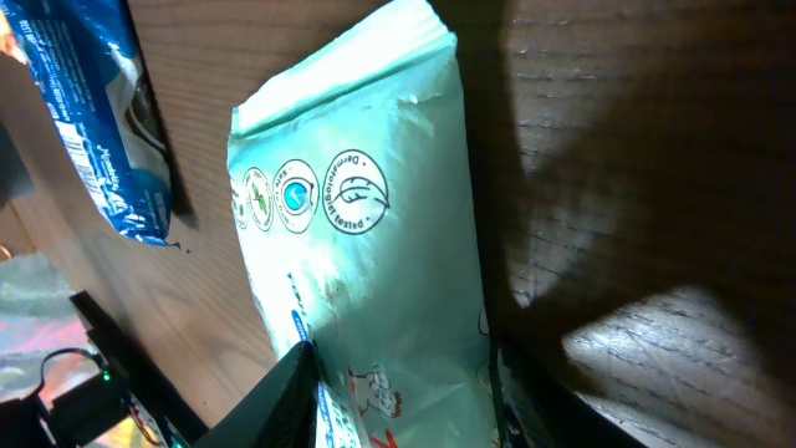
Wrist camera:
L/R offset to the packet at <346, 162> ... Left: 8 mm
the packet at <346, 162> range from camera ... 73 mm
